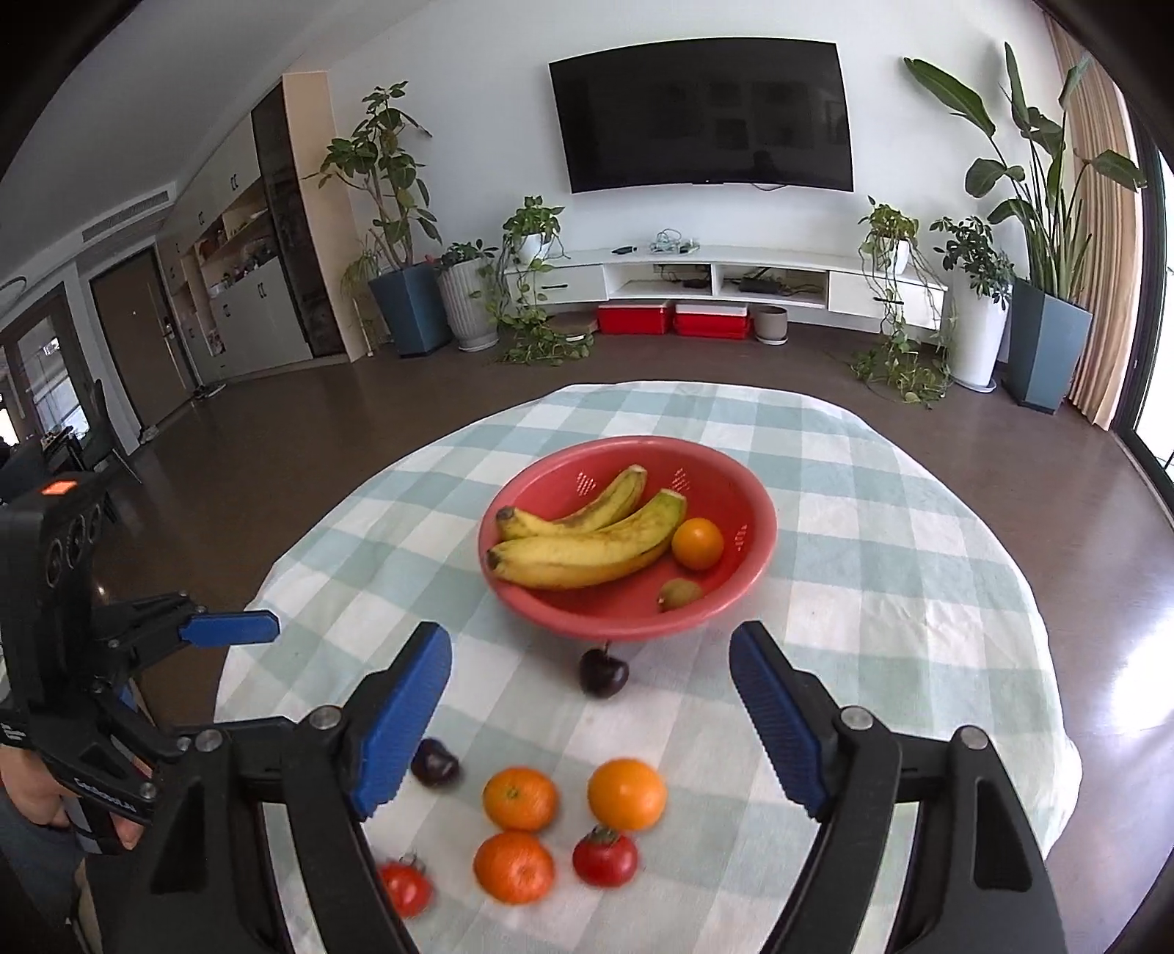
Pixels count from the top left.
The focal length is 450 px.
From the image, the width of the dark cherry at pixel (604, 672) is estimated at 3.0 cm.
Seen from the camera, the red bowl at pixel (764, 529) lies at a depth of 26.5 cm.
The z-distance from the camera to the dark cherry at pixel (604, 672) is 24.2 cm.
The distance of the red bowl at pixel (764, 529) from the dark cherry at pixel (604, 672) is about 13.0 cm.
